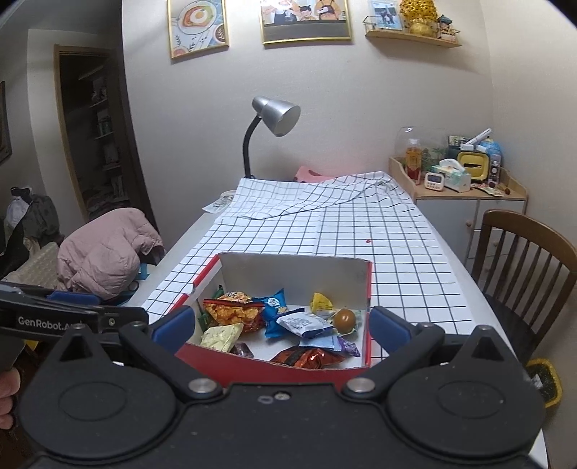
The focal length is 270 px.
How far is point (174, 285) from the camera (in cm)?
60.0
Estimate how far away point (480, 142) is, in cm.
94.8
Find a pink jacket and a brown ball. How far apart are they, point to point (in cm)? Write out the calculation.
Pink jacket: pixel (99, 261), depth ≈ 93.4 cm
Brown ball: pixel (345, 321), depth ≈ 41.6 cm
Difference across the image ≈ 87.5 cm
Depth difference = 93.4 - 41.6 = 51.8 cm
Straight-line distance = sqrt(difference across the image^2 + depth difference^2) = sqrt(87.5^2 + 51.8^2) = 101.7 cm
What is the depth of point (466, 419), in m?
0.038
